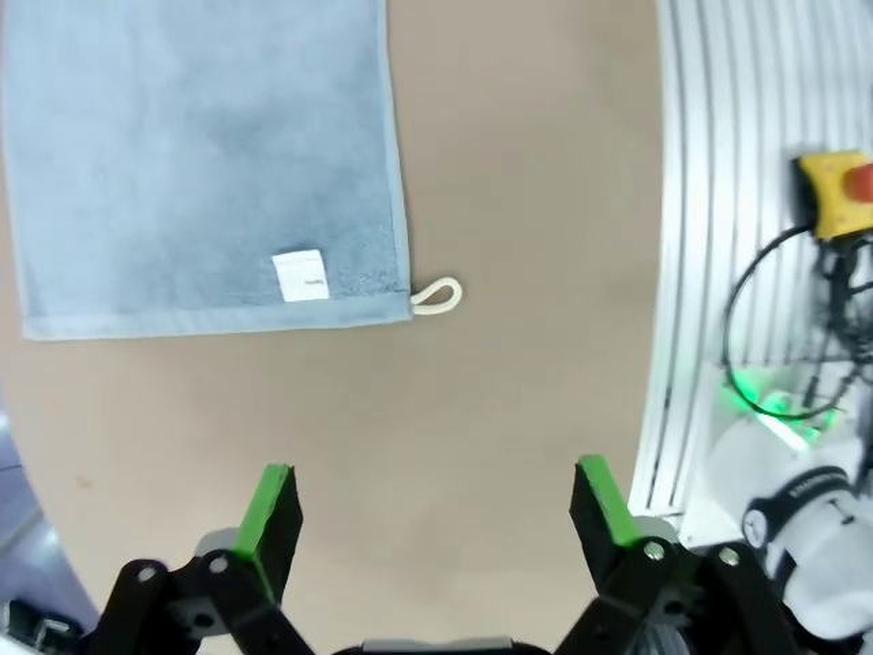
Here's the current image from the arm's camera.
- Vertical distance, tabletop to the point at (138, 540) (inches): 0.0
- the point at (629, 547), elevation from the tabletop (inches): 8.6
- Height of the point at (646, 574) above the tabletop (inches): 9.0
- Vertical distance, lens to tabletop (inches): 11.7
